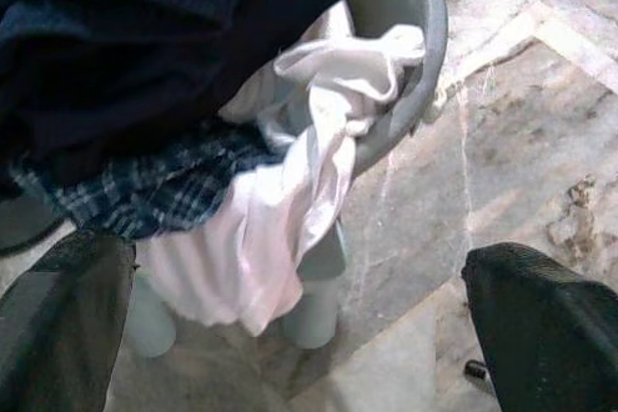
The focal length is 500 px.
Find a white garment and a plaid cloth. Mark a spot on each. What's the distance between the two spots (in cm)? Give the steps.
White garment: at (226, 271), depth ≈ 29.1 cm
Plaid cloth: at (171, 190), depth ≈ 26.9 cm
Offset across the image ≈ 5.3 cm
Depth offset = 29.1 - 26.9 = 2.2 cm
Total distance = sqrt(offset across the image^2 + depth offset^2) = sqrt(5.3^2 + 2.2^2) = 5.7 cm
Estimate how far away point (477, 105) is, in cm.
100.5
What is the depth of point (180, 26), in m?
0.225
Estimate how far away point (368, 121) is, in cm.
29.3
